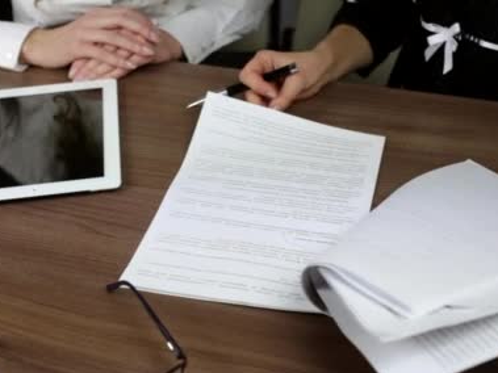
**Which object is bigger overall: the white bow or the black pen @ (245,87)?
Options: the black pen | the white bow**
the black pen

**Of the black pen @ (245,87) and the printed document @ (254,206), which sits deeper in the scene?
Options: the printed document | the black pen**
the black pen

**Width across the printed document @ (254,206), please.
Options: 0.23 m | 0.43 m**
0.23 m

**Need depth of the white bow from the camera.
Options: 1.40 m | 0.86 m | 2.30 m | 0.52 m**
1.40 m

